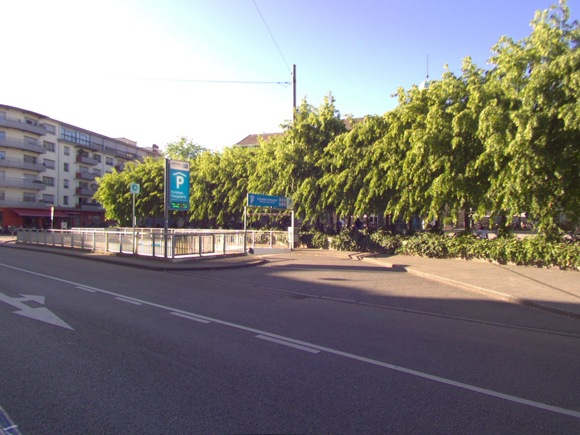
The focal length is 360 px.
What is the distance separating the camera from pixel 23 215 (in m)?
50.5

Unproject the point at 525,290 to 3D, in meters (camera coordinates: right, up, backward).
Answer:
(5.25, -1.59, -8.45)

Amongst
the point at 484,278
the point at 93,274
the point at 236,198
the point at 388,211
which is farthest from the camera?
the point at 236,198

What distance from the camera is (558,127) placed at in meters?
11.5

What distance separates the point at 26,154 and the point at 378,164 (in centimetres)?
5766

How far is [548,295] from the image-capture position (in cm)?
792

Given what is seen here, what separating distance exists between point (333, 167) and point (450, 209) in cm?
608

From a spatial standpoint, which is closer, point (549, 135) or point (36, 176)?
point (549, 135)

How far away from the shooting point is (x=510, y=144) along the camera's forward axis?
1128 centimetres

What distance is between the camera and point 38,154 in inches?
2136

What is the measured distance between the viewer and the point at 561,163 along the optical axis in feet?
36.5

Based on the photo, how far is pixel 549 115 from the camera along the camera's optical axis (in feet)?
37.4

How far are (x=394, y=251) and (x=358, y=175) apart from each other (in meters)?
3.86

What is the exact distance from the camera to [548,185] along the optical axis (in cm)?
1195

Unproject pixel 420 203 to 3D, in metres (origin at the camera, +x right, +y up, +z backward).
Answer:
(5.32, 0.56, -15.15)

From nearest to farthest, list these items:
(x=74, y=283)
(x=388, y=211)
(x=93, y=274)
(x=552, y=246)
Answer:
1. (x=74, y=283)
2. (x=93, y=274)
3. (x=552, y=246)
4. (x=388, y=211)

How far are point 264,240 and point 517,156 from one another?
1592 cm

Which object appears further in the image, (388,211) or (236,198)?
(236,198)

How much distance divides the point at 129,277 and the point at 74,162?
205 ft

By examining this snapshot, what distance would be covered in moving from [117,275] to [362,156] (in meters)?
11.7

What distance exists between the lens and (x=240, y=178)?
27.4 m

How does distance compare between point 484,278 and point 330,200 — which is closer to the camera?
point 484,278

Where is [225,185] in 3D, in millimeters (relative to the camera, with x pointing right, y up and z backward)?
(-4804, 2346, -26662)
